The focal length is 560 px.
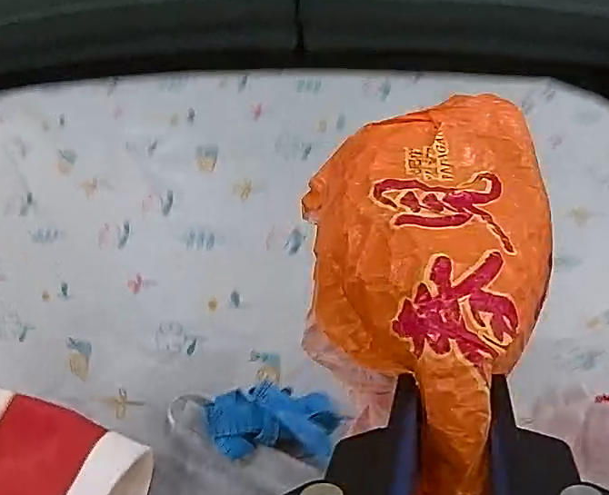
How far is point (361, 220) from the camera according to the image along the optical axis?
0.443ft

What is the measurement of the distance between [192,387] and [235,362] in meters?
0.02

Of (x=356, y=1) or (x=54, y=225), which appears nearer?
(x=54, y=225)

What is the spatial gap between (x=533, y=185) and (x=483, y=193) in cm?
1.6

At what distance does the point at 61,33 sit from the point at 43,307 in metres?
0.58

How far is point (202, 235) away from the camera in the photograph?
0.975 ft

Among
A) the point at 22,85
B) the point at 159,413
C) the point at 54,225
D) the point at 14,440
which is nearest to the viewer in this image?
the point at 14,440

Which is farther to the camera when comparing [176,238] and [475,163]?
[176,238]

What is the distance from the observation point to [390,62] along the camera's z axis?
78.7cm

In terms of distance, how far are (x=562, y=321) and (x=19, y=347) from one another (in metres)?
0.28

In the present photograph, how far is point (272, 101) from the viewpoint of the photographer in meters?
0.36

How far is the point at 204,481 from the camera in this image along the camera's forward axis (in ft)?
0.72

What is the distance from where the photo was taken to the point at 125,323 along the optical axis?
0.27m

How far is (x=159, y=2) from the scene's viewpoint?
67.9cm

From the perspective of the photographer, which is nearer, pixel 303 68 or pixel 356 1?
pixel 356 1

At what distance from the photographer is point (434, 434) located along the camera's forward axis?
0.10m

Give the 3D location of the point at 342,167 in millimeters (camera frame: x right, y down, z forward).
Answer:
(10, -22, 153)

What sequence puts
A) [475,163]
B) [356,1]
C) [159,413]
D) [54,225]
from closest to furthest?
[475,163], [159,413], [54,225], [356,1]

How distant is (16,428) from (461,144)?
0.21 meters

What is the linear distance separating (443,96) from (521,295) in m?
0.27

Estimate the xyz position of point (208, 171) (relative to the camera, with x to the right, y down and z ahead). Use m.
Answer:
(-0.057, -0.044, 0.323)

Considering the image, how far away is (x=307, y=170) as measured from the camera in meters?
0.32

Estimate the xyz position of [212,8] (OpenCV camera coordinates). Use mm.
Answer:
(-137, -312, 697)
